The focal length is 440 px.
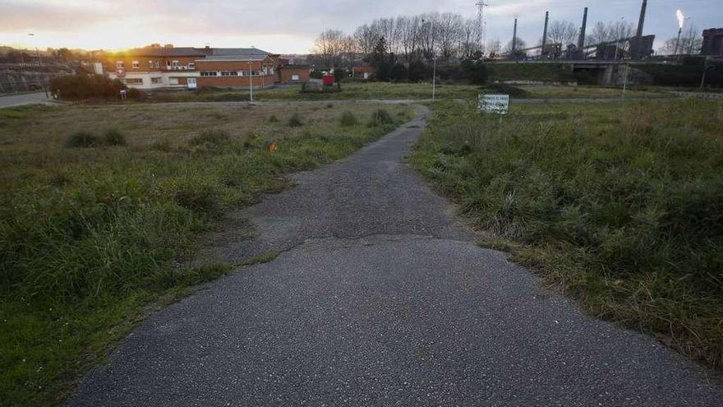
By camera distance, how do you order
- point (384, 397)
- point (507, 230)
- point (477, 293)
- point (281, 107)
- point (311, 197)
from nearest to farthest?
point (384, 397), point (477, 293), point (507, 230), point (311, 197), point (281, 107)

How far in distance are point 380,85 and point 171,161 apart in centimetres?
6447

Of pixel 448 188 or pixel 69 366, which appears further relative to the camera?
pixel 448 188

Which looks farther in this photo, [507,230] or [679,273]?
[507,230]

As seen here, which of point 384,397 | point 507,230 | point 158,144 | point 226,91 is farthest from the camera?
point 226,91

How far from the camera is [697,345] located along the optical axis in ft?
11.0

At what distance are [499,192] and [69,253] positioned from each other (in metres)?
5.81

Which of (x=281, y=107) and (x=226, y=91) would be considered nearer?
(x=281, y=107)

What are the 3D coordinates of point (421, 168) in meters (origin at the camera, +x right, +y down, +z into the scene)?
(1.44, -0.84, 10.45)

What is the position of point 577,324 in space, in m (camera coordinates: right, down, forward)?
(1.85, 1.04, 3.76)

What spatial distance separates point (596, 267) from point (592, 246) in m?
0.54

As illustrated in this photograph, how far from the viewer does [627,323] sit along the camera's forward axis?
376 centimetres

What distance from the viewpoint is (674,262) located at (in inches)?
179

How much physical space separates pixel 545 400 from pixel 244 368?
208 cm

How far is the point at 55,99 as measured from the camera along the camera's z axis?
173ft

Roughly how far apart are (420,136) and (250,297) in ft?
45.4

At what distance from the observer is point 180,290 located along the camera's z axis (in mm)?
4414

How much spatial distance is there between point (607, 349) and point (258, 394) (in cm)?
264

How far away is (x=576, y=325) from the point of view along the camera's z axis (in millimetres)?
3750

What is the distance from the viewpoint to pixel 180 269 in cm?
482

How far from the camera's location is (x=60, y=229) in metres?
5.19

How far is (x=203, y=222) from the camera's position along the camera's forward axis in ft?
20.4

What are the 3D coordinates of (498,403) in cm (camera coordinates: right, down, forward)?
(89, 129, 284)
